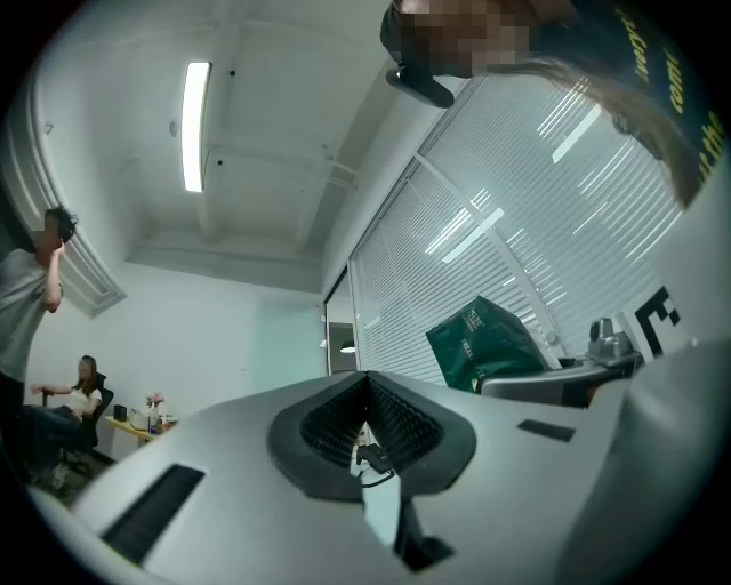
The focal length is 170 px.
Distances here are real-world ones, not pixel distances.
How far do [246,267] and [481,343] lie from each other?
275.3 cm

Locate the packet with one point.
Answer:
(486, 339)

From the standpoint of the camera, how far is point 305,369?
71.07 inches

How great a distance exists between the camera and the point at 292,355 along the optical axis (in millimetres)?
1819

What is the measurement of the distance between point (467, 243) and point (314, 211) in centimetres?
219.5

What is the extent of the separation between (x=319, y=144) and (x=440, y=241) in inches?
70.78

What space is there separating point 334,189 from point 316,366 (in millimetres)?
2217

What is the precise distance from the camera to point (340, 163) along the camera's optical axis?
174.2 centimetres

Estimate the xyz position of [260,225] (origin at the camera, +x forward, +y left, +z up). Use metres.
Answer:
(2.281, 1.590, 0.994)

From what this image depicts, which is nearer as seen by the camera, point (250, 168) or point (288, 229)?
point (250, 168)

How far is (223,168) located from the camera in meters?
1.43

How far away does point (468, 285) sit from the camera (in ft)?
1.99

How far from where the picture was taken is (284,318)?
6.521 feet

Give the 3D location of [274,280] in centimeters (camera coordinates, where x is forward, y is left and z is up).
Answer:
(229.1, 130.6, 15.3)

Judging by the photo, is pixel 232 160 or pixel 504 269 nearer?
pixel 504 269

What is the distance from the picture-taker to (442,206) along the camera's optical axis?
0.76 m

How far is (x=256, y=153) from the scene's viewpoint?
56.21 inches

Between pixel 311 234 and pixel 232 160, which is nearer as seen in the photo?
pixel 232 160
